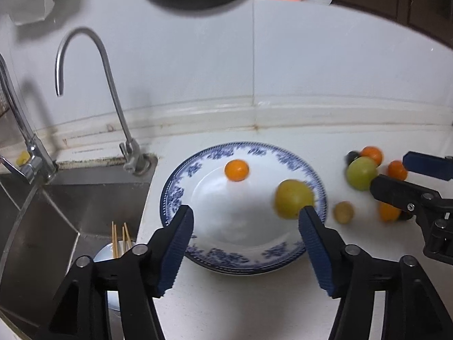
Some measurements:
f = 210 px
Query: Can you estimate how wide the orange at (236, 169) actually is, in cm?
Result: I'd say 3.5cm.
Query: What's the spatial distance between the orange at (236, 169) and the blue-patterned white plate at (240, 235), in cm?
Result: Somewhere around 9.6cm.
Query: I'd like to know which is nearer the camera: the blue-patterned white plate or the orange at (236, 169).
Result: The blue-patterned white plate is in front.
